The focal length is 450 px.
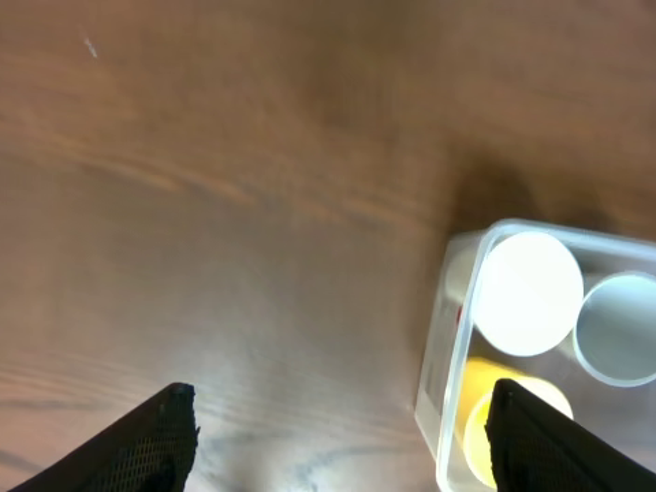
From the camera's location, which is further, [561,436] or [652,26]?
[652,26]

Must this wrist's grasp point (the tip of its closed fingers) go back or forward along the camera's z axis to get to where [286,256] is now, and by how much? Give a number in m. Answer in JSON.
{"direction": "forward", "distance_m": 0.267}

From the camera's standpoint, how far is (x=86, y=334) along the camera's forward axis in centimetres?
35.1

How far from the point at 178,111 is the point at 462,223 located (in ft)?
0.815

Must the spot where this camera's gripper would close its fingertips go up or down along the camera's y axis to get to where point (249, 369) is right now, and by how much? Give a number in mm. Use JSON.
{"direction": "down", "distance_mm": 67}

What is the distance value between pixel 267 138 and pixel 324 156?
0.158 feet

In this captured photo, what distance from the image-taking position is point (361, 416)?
37.3cm

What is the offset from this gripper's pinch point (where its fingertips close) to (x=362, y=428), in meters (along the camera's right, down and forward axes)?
(0.029, 0.120, 0.279)

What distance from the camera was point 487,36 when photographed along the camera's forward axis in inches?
14.50

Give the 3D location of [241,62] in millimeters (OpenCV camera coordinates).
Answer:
(-69, -146, 353)

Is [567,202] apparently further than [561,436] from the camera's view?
Yes

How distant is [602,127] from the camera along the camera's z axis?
381 mm

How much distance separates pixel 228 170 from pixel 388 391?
0.226m

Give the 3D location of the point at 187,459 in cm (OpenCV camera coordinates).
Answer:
(-3.0, 4.5, 9.4)

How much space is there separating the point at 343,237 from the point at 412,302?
0.080 metres

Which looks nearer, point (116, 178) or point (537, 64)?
point (116, 178)

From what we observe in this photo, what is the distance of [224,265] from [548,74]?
0.317 meters

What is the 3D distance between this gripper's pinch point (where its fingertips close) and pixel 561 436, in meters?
0.046

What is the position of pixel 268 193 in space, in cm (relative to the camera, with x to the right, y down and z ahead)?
(-4.8, -4.2, 35.9)

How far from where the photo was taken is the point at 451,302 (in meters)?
0.352

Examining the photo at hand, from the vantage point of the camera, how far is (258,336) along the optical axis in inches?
14.30

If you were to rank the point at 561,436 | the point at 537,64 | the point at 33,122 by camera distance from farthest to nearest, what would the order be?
the point at 537,64 > the point at 33,122 > the point at 561,436

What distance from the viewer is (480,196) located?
37.4 centimetres

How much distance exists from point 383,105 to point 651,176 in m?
0.248

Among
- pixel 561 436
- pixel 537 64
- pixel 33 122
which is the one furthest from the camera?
pixel 537 64

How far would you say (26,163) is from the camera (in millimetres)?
342

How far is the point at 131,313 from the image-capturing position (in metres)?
0.354
